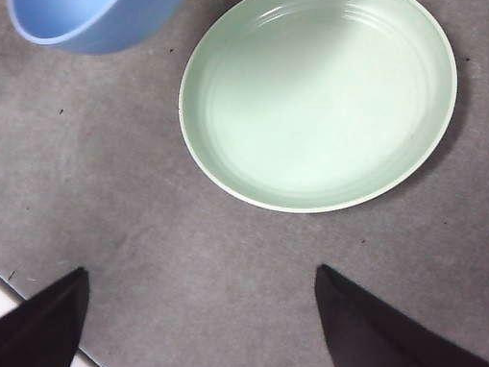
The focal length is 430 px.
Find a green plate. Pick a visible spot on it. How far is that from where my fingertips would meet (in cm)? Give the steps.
Where the fingertips would meet: at (205, 280), depth ≈ 12.3 cm
Green plate: at (319, 91), depth ≈ 34.5 cm
Forward = object depth - fingertip depth = 34.5 - 12.3 = 22.2 cm
Right of the fingertips ≈ 9.3 cm
Down from the fingertips ≈ -9.7 cm
Distance = sqrt(forward^2 + right^2 + down^2) = sqrt(22.2^2 + 9.3^2 + (-9.7)^2) = 26.0 cm
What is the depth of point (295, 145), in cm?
33.5
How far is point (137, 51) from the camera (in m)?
0.42
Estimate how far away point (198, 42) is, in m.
0.40
